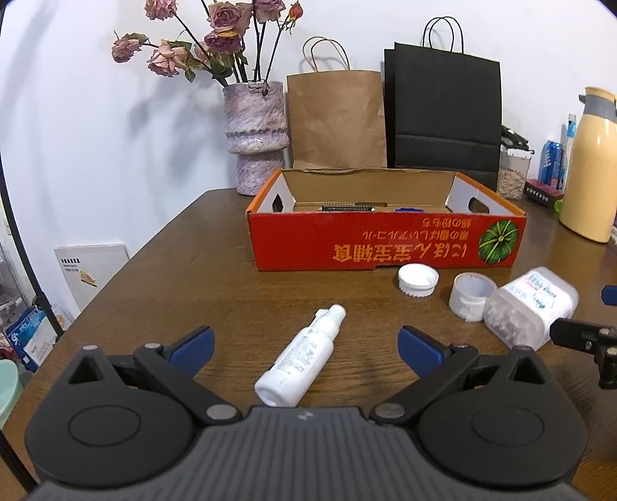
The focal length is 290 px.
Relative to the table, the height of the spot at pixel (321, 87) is 8.7 in.
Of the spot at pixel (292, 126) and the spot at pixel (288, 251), the spot at pixel (292, 126) is higher.
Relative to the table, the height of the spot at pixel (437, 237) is 1.7 in.
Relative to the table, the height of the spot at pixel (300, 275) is 0.0 in.
